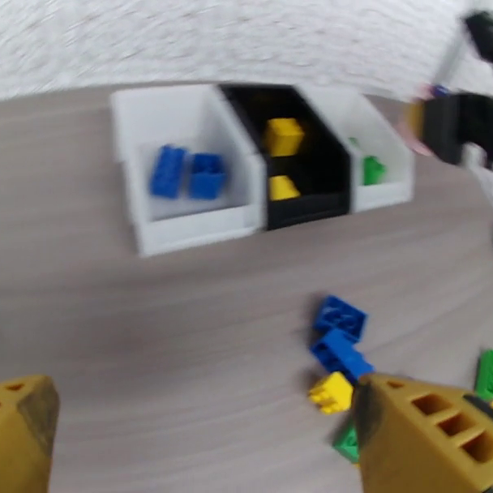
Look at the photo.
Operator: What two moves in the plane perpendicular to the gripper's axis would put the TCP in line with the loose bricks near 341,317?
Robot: Move 5.4 inches to the right and 4.8 inches down.
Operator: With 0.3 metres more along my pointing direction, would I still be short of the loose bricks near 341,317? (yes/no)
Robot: no
